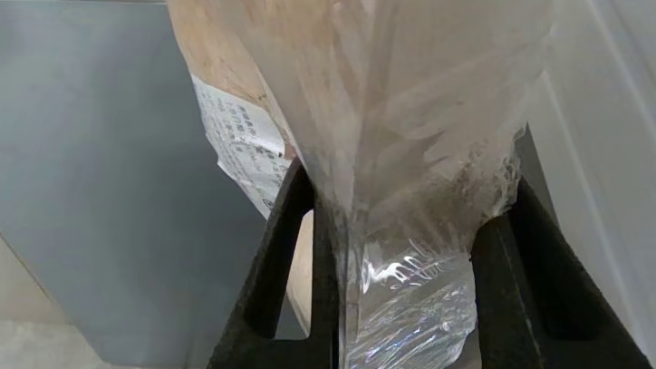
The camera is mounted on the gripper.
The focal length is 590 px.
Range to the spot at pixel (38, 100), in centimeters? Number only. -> 59.3
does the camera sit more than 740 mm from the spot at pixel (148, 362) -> Yep.
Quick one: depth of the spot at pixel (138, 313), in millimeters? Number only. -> 938
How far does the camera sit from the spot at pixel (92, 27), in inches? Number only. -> 20.6
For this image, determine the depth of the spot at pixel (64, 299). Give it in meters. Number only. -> 0.912
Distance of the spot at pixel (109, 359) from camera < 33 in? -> Nope.
